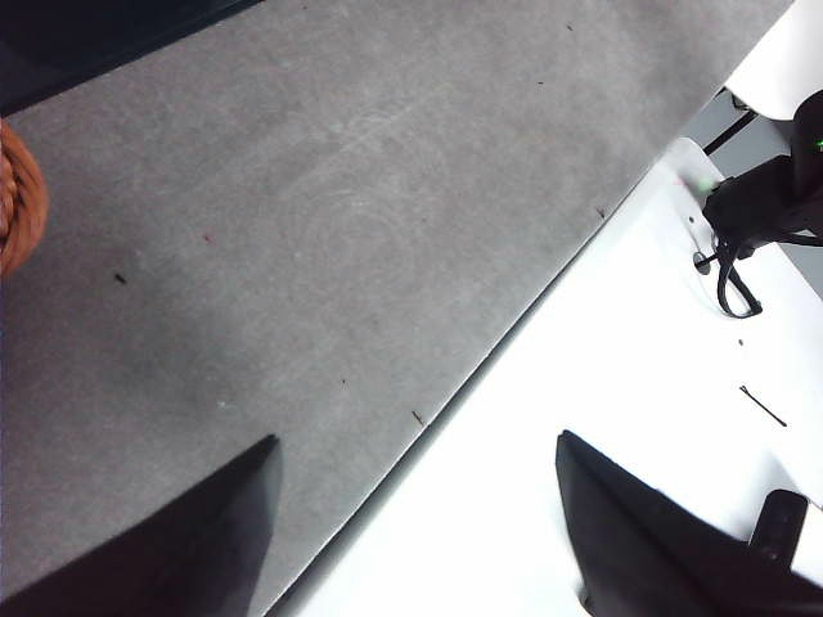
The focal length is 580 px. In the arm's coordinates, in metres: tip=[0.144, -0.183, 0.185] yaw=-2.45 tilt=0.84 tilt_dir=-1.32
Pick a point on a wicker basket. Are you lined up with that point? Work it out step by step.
Wicker basket: pixel (23, 196)
Going straight down, the gripper lands at: (263, 499)
Offset right in the image ≈ -0.103 m
Offset up in the image ≈ 0.089 m
Image right, in the arm's axes = (cos(yaw), sin(yaw)) = (cos(-2.45), sin(-2.45)) = (-0.770, -0.638)
Image up, in the arm's axes = (-sin(yaw), cos(yaw)) = (0.638, -0.770)
Move = offset right · image right + offset up · image up = -0.103 · (-0.770, -0.638) + 0.089 · (0.638, -0.770) = (0.136, -0.003) m
New position = tip + move = (0.144, -0.183) + (0.136, -0.003) = (0.280, -0.186) m
Length of the move = √(0.136² + (-0.003)²) = 0.136 m
Lined up (within 0.02 m)? 0.136 ≥ 0.02, so no
